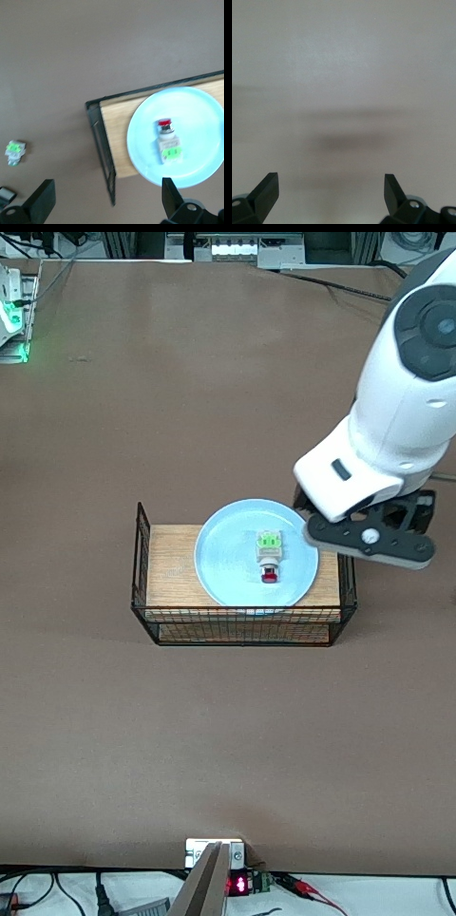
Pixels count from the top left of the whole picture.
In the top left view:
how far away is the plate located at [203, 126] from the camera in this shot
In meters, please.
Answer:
0.328m.
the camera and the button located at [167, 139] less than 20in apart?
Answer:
Yep.
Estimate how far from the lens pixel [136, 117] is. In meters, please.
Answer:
0.319m.
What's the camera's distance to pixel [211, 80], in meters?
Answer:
0.322m.
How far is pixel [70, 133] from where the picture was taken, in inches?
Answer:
19.8in.
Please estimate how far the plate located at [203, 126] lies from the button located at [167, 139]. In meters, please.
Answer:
0.082m.
